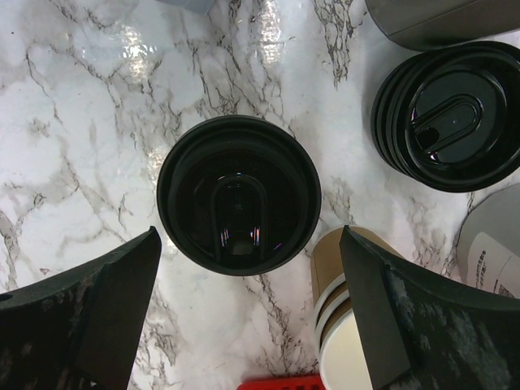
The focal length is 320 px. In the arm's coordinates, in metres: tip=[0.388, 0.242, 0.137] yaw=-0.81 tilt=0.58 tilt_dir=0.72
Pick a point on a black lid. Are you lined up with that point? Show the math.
Black lid: at (238, 195)
Where the gripper would land: (249, 224)
Gap right in the image ≈ -0.005 m
Gap up in the image ≈ 0.016 m
Image right, in the arm's axes = (cos(yaw), sin(yaw)) = (cos(-0.81), sin(-0.81)) = (0.689, -0.724)
Image up, in the arm's axes = (-sin(yaw), cos(yaw)) = (0.724, 0.689)
Move = gap right * image right + gap up * image up = -0.005 * (0.689, -0.724) + 0.016 * (0.724, 0.689) = (0.008, 0.015) m
Goal = tip + move = (0.388, 0.242) + (0.008, 0.015) = (0.396, 0.257) m
Distance to move = sqrt(0.008^2 + 0.015^2) = 0.017 m
Lined up (within 0.02 m)? 0.017 < 0.02, so yes
